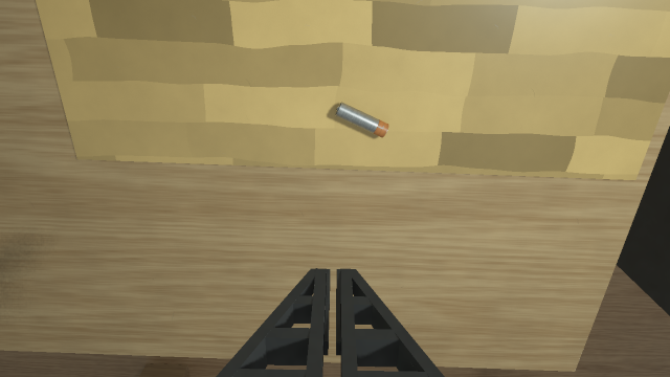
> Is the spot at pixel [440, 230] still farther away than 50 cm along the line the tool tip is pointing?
No
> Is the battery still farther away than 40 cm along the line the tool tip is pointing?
No
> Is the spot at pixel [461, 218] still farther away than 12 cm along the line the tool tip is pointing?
Yes
